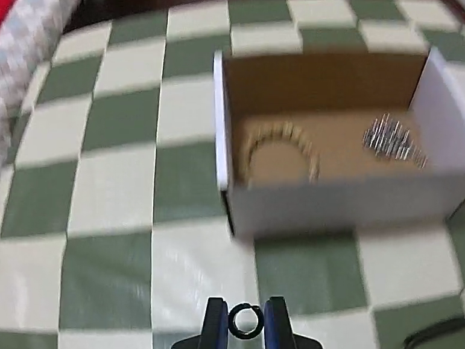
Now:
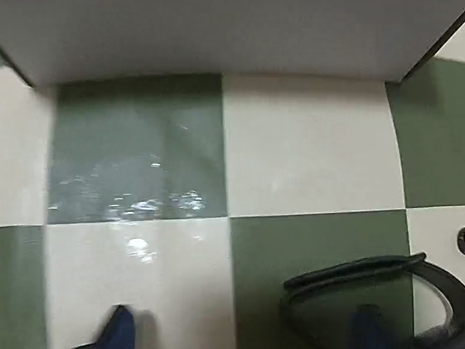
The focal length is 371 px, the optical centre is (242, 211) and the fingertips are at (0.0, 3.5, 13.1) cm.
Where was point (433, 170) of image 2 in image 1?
out of view
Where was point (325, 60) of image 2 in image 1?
[410, 213]
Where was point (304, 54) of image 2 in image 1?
[400, 212]
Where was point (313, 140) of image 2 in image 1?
[408, 259]
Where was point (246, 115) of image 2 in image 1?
[370, 250]
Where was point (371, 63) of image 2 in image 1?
[434, 210]
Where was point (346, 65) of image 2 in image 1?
[421, 214]
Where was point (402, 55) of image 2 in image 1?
[450, 205]
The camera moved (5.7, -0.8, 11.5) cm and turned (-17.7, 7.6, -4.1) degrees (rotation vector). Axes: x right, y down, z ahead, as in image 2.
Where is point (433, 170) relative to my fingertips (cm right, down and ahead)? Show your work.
Match in image 1: out of view, so can't triangulate
Depth by eye ≈ 15.3 cm
Right of the camera ≈ 8.7 cm
Down from the camera ≈ -1.9 cm
From the fingertips = (right, down, depth) - fingertips = (8.7, -1.9, 15.3) - (0.0, 3.5, 13.1) = (8.7, -5.4, 2.2) cm
Would closing now pinch that exact spot? no
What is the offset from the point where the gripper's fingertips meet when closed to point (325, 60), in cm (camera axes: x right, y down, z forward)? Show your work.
Match in image 1: (410, 213)
Lens distortion: too large to triangulate
Depth by eye ≈ 14.2 cm
Right of the camera ≈ 3.4 cm
Down from the camera ≈ -6.2 cm
From the fingertips = (right, down, depth) - fingertips = (3.4, -6.2, 14.2) - (0.0, 3.5, 13.1) = (3.4, -9.7, 1.1) cm
Would closing now pinch that exact spot? no
